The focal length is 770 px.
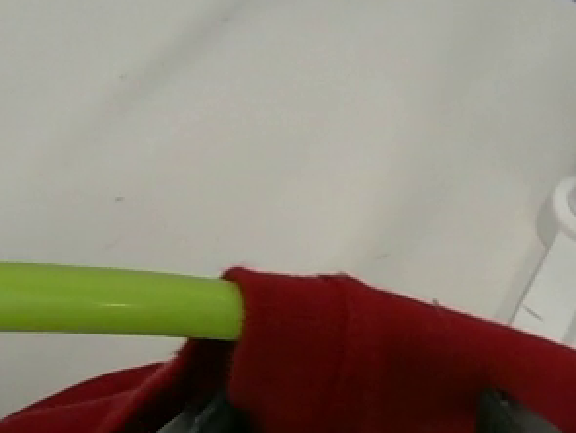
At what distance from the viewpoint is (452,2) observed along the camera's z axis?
0.605 metres

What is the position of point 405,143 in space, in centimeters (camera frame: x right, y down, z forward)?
(7.8, -4.8, 51.0)

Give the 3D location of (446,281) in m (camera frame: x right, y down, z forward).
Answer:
(0.093, 0.038, 0.440)

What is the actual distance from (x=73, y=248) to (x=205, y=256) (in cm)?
7.5

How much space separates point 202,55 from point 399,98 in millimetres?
141

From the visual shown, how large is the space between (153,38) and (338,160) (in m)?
0.170

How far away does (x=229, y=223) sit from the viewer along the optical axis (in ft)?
1.526

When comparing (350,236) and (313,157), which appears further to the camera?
(313,157)

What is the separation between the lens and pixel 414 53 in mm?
567

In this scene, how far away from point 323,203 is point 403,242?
0.056 m

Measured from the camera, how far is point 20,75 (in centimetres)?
54.2

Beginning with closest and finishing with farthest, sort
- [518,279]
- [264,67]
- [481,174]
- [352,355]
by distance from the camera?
[352,355], [518,279], [481,174], [264,67]

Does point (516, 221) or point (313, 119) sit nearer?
point (516, 221)

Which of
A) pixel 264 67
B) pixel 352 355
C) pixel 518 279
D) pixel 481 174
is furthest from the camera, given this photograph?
pixel 264 67

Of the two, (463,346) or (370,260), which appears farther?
(370,260)

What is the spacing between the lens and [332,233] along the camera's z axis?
462 millimetres

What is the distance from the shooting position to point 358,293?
0.426 ft

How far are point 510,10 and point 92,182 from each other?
0.345 meters

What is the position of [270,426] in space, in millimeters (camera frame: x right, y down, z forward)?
(-3, 36, 129)

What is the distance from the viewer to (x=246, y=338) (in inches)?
4.73

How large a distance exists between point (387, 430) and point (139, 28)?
0.486 meters

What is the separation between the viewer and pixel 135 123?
0.516 meters

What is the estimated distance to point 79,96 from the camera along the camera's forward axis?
0.530 m
